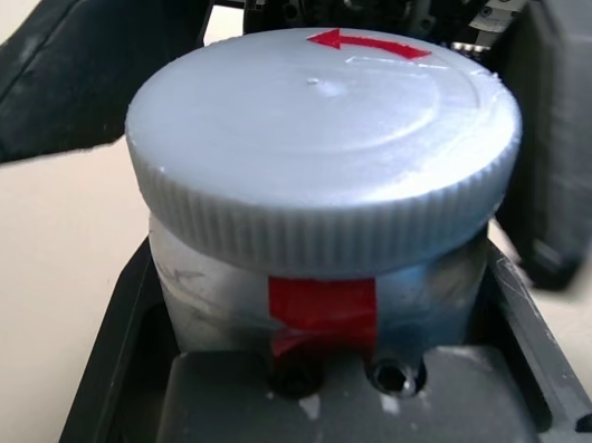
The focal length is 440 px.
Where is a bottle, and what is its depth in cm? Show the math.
Pixel: (321, 291)
Opposite edges: (140, 183), (499, 203)
Size in pixels = √((499 - 140)² + (203 - 183)²) = 360 px
Actual size ≈ 5.2 cm
Depth = focal length · actual size / size in pixels = 440 · 5.2 / 360 = 6.4 cm
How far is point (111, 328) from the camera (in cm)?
7.6
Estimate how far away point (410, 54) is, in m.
0.082
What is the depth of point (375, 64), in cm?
7.9
